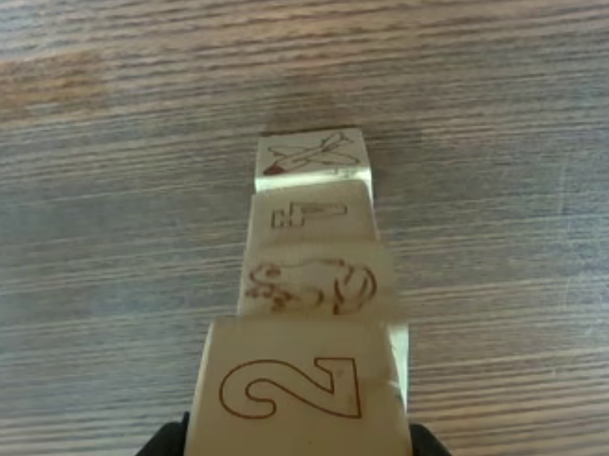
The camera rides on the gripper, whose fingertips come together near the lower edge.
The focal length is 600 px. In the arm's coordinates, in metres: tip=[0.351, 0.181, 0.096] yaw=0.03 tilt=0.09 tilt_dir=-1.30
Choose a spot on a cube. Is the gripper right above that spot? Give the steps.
Cube: pixel (296, 453)
Spot straight below the gripper: (295, 452)
Offset right in the image: about 0.000 m
Offset up in the image: about 0.014 m
Image right, in the arm's axes = (cos(yaw), sin(yaw)) = (cos(0.03), sin(0.03)) = (1.000, 0.030)
Image up, in the arm's axes = (-sin(yaw), cos(yaw)) = (-0.030, 1.000)
Move = offset right * image right + offset up * image up = 0.000 * (1.000, 0.030) + 0.014 * (-0.030, 1.000) = (0.000, 0.014) m
Target = tip + move = (0.351, 0.181) + (0.000, 0.014) = (0.351, 0.195) m
Length of the move = sqrt(0.000^2 + 0.014^2) = 0.014 m
Lined up (within 0.02 m)? 0.014 < 0.02, so yes
